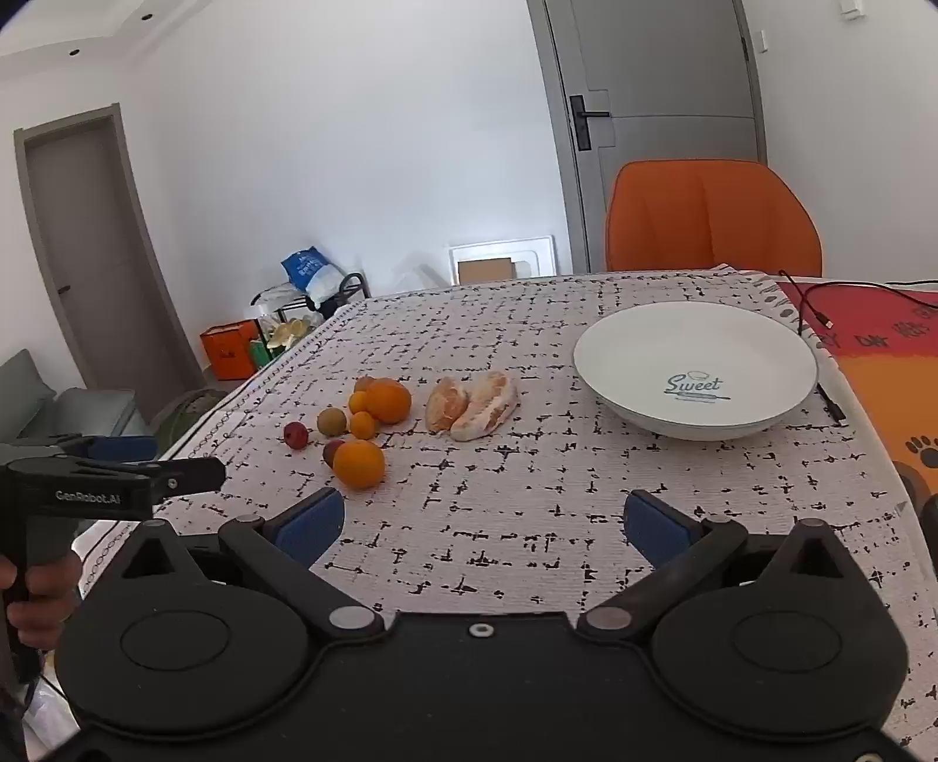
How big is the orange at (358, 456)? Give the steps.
Real size ≈ 3.6 cm
Edges: (358, 439), (358, 489)
Size in pixels = 489 − 439 = 50 px
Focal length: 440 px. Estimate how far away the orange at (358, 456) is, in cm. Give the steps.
Depth = focal length × real size ÷ size in pixels = 440 × 3.6 ÷ 50 = 31.7 cm
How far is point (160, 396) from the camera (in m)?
2.26
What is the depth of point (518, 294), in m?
0.61
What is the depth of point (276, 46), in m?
1.48
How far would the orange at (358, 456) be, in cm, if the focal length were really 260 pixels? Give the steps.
Depth = focal length × real size ÷ size in pixels = 260 × 3.6 ÷ 50 = 18.7 cm
